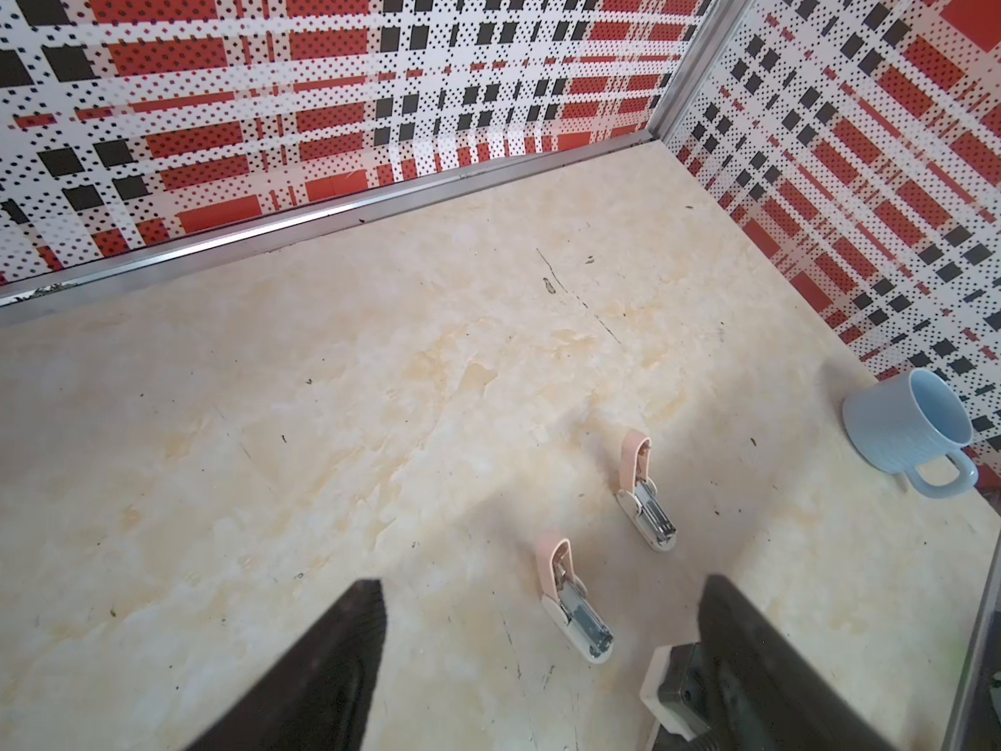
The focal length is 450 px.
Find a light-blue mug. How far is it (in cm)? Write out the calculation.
Location: (907, 419)
Edge pixels: (888, 378), (940, 497)
Span in pixels = sqrt((940 - 888)^2 + (497 - 378)^2) = 130 px
True span ≈ 14.5 cm
Depth = focal length * true span / span in pixels = 450 * 14.5 / 130 = 50.2 cm
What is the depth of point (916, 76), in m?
0.545
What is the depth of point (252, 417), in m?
0.348
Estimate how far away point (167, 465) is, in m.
0.315
